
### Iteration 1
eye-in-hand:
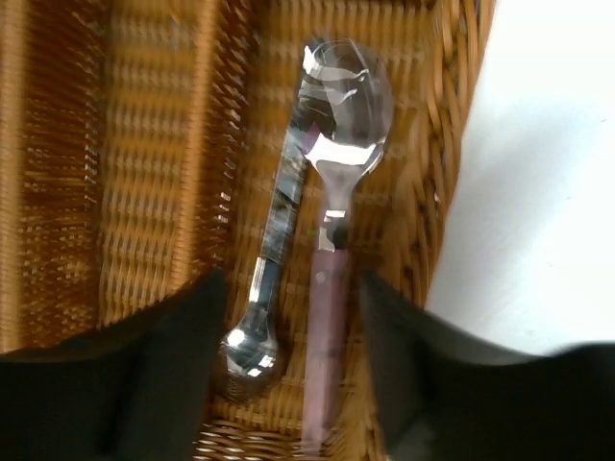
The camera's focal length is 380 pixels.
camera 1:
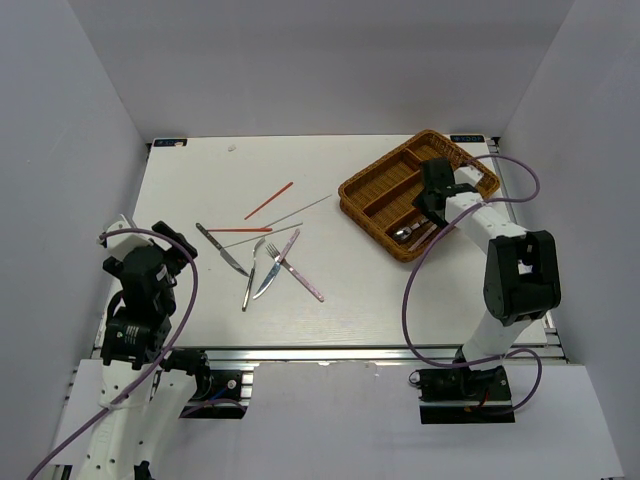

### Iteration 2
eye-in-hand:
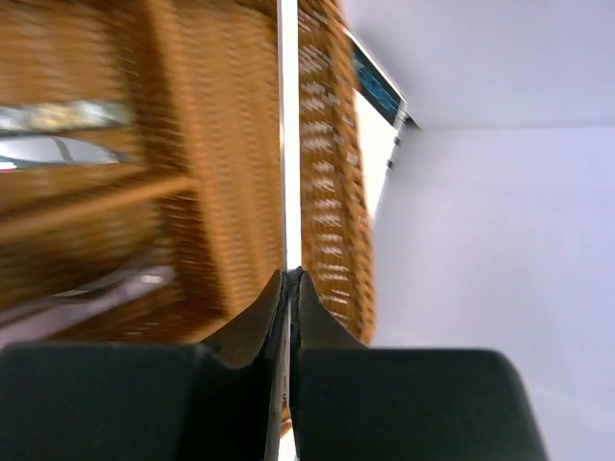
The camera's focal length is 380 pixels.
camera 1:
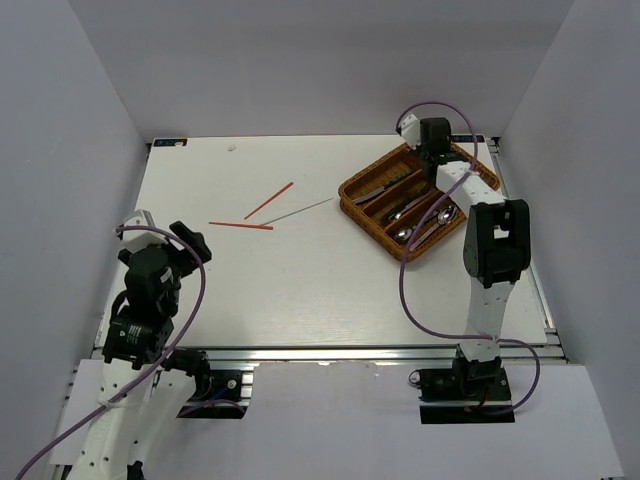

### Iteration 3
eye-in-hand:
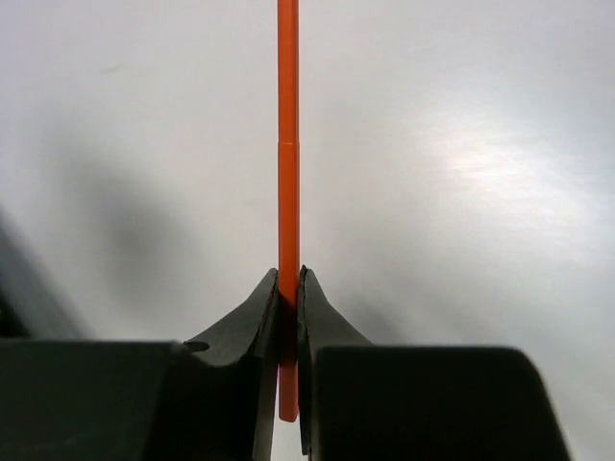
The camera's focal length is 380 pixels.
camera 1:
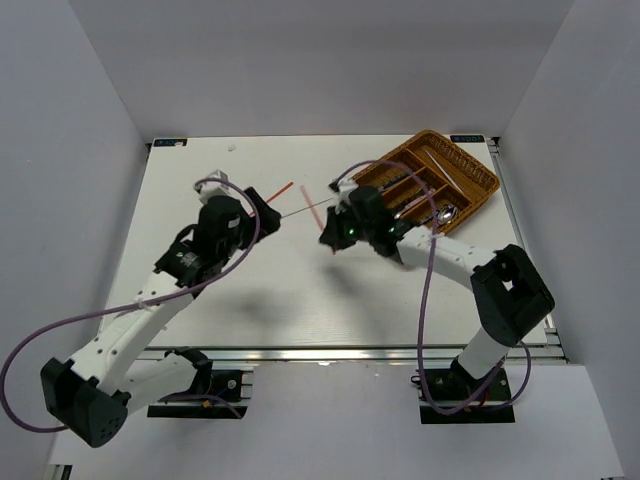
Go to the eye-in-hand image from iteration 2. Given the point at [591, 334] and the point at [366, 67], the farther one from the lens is the point at [366, 67].
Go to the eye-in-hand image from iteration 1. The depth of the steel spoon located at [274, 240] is 203 mm.
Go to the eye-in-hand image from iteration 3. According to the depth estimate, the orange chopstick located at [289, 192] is 111 mm from the camera.
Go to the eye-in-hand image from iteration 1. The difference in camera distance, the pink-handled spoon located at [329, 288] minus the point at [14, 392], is 148 mm.
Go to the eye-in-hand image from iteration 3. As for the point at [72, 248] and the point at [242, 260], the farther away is the point at [72, 248].
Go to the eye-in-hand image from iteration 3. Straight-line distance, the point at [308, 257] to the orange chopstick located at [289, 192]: 149 mm.
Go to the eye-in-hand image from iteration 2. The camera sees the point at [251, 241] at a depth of 280 mm.
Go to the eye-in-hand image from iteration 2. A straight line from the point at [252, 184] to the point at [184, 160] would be 90 mm long.
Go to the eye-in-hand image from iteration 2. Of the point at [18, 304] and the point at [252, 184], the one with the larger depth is the point at [252, 184].
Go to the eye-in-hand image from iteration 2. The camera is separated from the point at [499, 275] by 359 mm.
